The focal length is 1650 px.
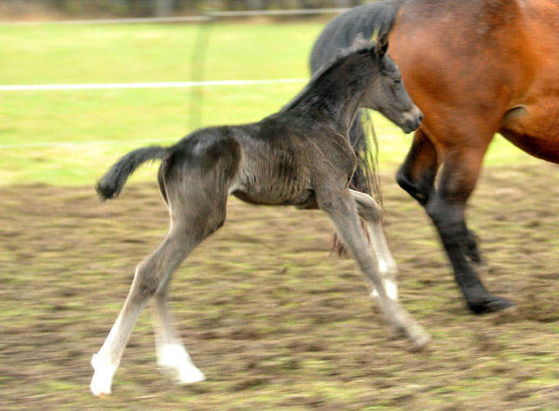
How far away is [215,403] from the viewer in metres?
7.25

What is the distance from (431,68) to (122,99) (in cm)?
1159

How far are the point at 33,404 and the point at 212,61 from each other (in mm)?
15369

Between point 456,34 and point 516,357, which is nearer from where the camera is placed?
point 516,357

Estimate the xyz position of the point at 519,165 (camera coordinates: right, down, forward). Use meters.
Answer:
(2.50, -0.42, 17.14)

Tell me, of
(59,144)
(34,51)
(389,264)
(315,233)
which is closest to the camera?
(389,264)

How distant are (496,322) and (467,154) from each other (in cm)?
104

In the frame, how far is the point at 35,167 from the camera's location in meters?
16.5

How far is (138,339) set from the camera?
8969 mm

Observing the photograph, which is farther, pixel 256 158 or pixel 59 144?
pixel 59 144

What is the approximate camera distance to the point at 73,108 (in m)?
20.2

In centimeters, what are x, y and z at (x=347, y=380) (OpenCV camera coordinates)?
(32, 83, 776)

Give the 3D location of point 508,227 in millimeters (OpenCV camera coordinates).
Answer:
(1863, 182, 13414)

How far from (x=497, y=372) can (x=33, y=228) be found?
246 inches

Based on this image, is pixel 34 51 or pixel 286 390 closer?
pixel 286 390

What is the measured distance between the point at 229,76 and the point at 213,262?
9930 millimetres

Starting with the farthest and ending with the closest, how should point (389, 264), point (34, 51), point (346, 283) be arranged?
point (34, 51) > point (346, 283) > point (389, 264)

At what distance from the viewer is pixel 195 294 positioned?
1061cm

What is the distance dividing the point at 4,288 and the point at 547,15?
12.8 ft

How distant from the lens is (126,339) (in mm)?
7461

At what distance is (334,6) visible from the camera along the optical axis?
23141mm

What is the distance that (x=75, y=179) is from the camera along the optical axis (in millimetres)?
16078

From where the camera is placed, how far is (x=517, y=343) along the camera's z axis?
8.58 meters
